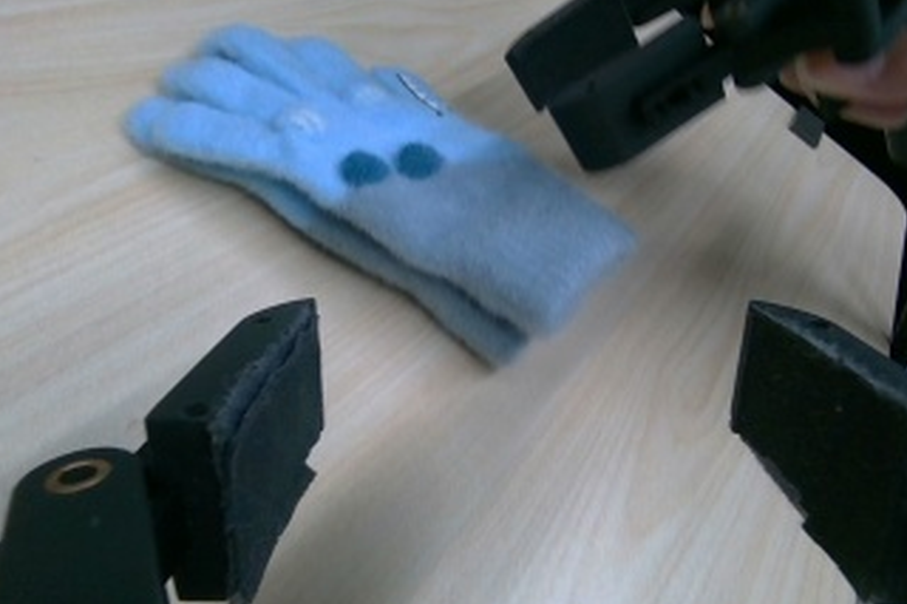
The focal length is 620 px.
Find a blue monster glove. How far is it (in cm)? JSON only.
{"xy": [415, 194], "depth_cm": 16.3}
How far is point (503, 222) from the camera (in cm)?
16.6
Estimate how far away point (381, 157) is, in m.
0.167
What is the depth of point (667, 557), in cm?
16.1
